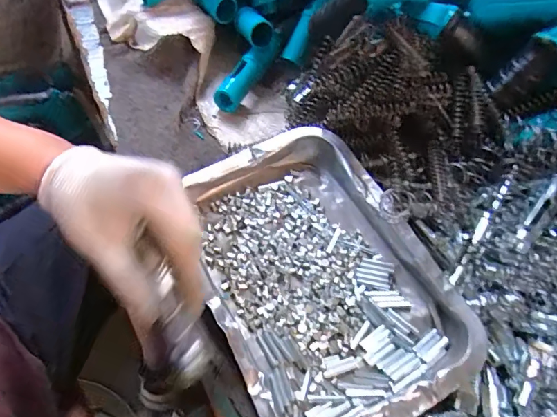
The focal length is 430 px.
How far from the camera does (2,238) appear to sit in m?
0.490

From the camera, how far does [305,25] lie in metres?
0.496

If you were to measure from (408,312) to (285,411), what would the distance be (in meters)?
0.131

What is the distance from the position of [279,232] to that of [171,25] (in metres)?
0.282

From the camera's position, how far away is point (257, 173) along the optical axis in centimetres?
42.0

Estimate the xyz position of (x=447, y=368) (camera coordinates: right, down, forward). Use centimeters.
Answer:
(12.6, 12.0, 32.6)

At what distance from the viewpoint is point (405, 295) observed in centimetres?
37.1

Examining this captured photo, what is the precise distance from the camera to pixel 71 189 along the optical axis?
27.3 centimetres

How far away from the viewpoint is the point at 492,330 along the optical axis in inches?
13.91

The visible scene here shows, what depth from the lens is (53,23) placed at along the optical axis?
0.778 m

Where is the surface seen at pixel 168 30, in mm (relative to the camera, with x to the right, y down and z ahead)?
(-128, -205, 498)

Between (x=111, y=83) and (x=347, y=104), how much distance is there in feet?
0.928

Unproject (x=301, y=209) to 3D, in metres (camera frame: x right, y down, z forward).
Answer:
(0.021, 0.001, 0.408)

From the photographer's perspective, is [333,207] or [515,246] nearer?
[515,246]

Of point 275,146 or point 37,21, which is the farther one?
point 37,21

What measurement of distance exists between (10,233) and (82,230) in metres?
0.305

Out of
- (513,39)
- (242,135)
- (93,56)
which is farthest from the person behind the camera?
(93,56)

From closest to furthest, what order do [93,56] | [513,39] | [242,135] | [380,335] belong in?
[380,335] → [513,39] → [242,135] → [93,56]

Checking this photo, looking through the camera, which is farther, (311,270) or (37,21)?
(37,21)

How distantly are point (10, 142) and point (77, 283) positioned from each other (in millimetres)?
261

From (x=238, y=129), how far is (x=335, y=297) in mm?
213

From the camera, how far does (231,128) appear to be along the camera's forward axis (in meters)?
0.469

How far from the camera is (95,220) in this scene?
266 millimetres
